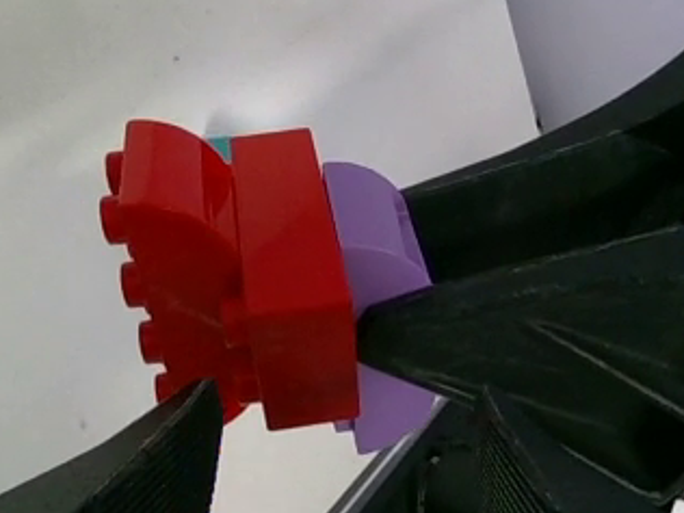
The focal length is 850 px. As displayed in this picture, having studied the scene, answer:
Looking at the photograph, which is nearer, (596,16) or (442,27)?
(442,27)

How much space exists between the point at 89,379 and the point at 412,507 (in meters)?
0.23

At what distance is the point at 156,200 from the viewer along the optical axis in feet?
0.49

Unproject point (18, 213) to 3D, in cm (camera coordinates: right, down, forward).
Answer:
(-12.3, -1.6, 32.7)

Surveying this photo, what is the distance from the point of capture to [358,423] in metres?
0.19

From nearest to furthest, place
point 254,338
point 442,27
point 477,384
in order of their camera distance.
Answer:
point 254,338, point 477,384, point 442,27

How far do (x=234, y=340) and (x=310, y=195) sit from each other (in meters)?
0.04

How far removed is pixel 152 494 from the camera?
0.11m

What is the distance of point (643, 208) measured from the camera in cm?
20.9

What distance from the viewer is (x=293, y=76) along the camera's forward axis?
1.423 feet

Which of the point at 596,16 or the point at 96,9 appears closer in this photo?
the point at 96,9

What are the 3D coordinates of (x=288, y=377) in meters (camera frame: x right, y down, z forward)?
(-0.010, 0.023, 0.161)

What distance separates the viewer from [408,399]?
18.9 cm

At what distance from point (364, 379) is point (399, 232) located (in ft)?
0.11

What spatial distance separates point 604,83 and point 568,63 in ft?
0.10

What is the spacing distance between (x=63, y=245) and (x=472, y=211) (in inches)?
7.81

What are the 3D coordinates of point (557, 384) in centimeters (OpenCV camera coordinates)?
(4.7, 2.8, 18.1)

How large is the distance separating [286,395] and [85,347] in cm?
20.8

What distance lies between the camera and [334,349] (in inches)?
6.23

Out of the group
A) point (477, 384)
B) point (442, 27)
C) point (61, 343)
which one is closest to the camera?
point (477, 384)

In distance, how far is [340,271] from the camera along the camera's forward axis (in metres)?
0.16

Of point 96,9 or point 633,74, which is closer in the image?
point 96,9

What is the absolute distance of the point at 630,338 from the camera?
0.17 m
